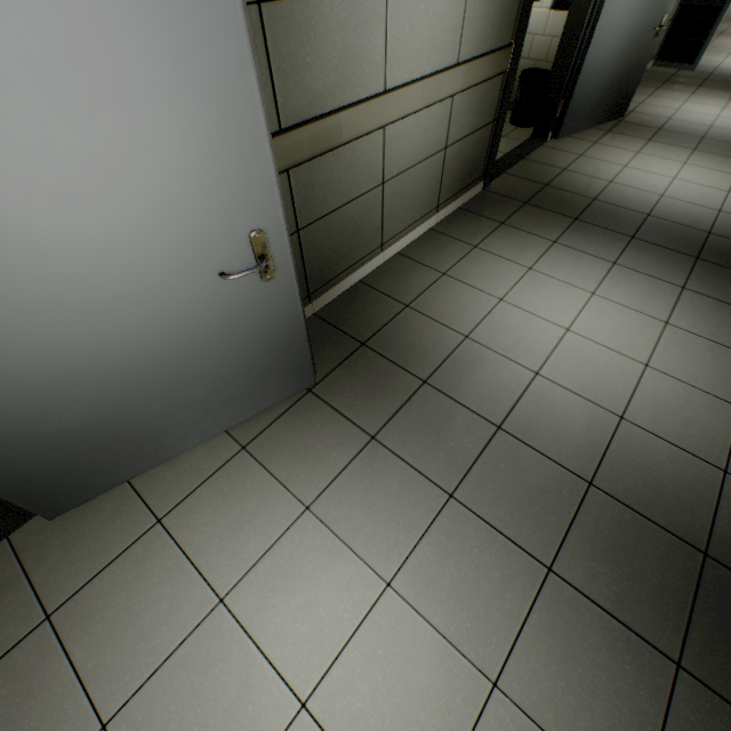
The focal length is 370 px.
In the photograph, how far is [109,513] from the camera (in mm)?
1778

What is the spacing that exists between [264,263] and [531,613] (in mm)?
1771

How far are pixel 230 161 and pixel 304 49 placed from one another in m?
0.94

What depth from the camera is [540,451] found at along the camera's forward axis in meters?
1.95

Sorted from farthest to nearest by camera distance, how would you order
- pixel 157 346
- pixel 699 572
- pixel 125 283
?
pixel 699 572 > pixel 157 346 > pixel 125 283

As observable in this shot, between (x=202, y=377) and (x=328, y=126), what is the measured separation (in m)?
1.45

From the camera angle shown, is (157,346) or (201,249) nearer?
(201,249)

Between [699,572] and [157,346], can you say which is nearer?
[157,346]

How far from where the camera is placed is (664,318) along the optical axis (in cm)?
259

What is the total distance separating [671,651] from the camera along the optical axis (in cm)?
141

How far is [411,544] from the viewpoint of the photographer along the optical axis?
65.7 inches

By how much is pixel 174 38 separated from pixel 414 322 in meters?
1.94

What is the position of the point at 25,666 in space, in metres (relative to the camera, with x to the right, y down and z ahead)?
(-1.31, 1.16, 1.41)

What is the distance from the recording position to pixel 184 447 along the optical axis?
1925 millimetres

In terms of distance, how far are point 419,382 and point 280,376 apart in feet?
2.77

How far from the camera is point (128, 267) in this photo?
3.97ft

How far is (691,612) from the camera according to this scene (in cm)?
149

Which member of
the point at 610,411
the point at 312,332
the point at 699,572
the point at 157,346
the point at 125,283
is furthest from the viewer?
the point at 312,332

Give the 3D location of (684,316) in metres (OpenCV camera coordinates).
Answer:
(2.26, -0.34, 2.59)

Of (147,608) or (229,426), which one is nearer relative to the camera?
(147,608)

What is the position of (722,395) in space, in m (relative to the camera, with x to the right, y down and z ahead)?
(2.11, 0.18, 2.16)

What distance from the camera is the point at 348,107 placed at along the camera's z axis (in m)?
1.97

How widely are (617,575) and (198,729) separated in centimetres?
175
